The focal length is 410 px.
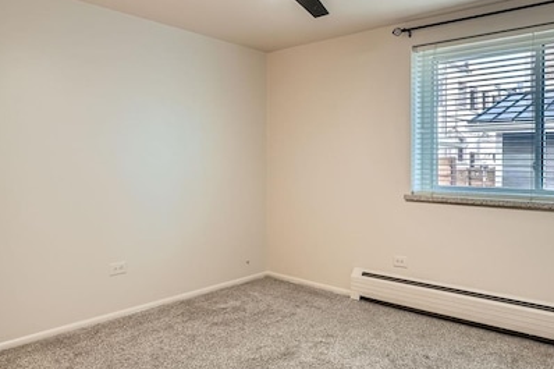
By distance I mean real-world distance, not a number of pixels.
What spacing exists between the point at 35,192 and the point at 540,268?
3.62 metres

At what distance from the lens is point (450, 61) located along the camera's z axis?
3.13 metres

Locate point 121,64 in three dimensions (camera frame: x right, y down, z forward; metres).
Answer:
(-1.23, -0.98, 3.49)

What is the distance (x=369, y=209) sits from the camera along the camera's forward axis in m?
3.69

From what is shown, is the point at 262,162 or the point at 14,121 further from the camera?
the point at 262,162

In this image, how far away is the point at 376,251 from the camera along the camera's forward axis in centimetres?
365

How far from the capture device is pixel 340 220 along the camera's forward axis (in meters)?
3.92

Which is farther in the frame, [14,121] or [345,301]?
[345,301]

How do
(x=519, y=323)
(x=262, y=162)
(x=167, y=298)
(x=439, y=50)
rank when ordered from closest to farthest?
1. (x=519, y=323)
2. (x=439, y=50)
3. (x=167, y=298)
4. (x=262, y=162)

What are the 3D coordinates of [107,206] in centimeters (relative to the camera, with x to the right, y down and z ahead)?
(-131, 17, 350)

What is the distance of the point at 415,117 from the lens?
3347 millimetres

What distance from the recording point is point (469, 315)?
116 inches

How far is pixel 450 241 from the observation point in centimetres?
314

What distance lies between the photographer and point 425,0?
112 inches

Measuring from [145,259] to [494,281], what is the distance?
2.87 meters

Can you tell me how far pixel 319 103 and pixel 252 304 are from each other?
78.4 inches

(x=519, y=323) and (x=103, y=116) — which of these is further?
(x=103, y=116)

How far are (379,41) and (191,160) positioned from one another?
6.79 feet

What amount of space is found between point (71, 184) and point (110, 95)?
75 centimetres

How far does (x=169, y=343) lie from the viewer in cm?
300

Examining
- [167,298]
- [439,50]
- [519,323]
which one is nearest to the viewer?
[519,323]

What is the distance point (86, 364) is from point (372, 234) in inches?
90.8

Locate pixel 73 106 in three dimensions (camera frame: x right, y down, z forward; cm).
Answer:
(-149, -59, 328)
